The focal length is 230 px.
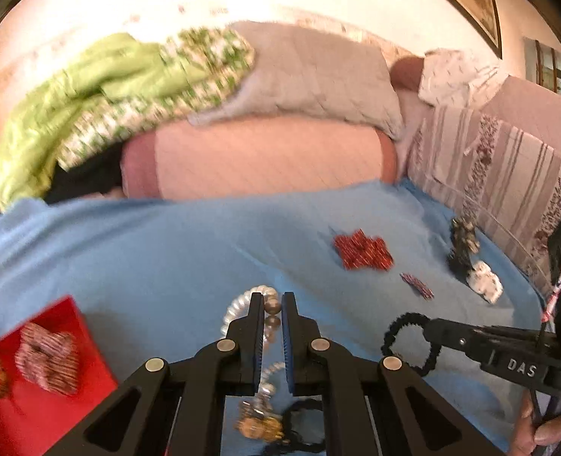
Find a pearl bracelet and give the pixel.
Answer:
(237, 308)

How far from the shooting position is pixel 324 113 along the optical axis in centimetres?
57.6

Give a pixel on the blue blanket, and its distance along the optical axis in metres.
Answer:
[162, 251], 0.329 metres

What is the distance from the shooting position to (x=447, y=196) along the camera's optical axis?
57.1cm

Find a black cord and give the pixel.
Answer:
(305, 425)

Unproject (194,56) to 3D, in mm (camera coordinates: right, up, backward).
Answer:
(-189, 392, -394)

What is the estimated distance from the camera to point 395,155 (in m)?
0.699

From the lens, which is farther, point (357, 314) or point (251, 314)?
point (357, 314)

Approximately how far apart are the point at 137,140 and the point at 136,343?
45.2 cm

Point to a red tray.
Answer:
(48, 395)

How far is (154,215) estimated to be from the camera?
41.5 cm

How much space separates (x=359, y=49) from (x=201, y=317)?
0.890 m

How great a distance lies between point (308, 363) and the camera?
0.232 feet

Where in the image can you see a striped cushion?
(501,168)

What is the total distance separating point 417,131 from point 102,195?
37.76 inches

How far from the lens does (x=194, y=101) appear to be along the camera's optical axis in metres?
0.452

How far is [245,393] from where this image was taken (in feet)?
0.211

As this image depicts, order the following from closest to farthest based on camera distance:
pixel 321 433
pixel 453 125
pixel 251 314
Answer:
pixel 251 314, pixel 321 433, pixel 453 125

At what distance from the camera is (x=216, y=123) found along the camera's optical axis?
1.608 ft

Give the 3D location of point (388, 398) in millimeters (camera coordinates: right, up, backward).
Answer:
(33, -51, -50)

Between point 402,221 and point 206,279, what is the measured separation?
44.4 centimetres

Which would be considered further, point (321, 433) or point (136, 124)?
point (136, 124)

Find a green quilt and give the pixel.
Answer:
(86, 100)
